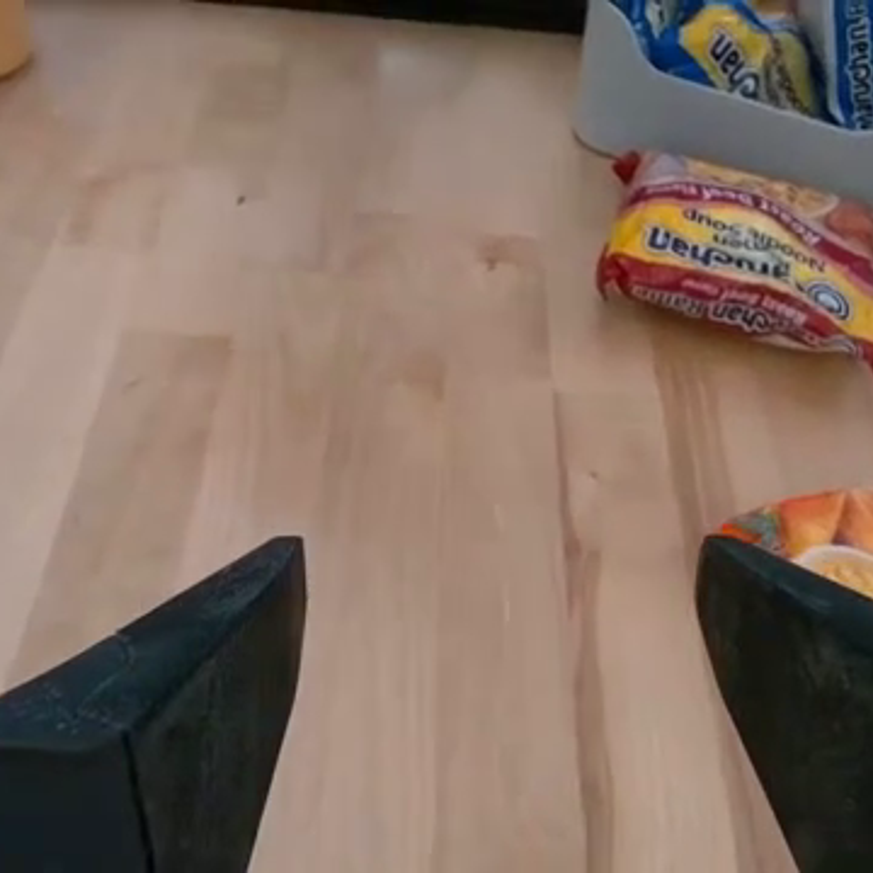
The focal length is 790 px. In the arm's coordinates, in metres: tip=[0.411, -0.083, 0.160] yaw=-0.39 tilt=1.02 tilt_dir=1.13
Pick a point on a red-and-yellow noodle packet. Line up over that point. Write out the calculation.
Red-and-yellow noodle packet: at (740, 250)
Going straight down, the gripper lands at: (425, 836)
Gap right in the picture ~ 0.131 m
Gap up in the picture ~ 0.226 m
Picture right, in the arm's axes = (cos(yaw), sin(yaw)) = (cos(-0.39), sin(-0.39)) = (0.925, -0.380)
Picture up, in the arm's axes = (-sin(yaw), cos(yaw)) = (0.380, 0.925)
Move = gap right * picture right + gap up * picture up = 0.131 * (0.925, -0.380) + 0.226 * (0.380, 0.925) = (0.207, 0.159) m
Target = tip + move = (0.411, -0.083) + (0.207, 0.159) = (0.618, 0.076) m
Distance to move = sqrt(0.207**2 + 0.159**2) = 0.261 m
Lined up to begin with (within 0.02 m)? 0.261 >= 0.02, so no
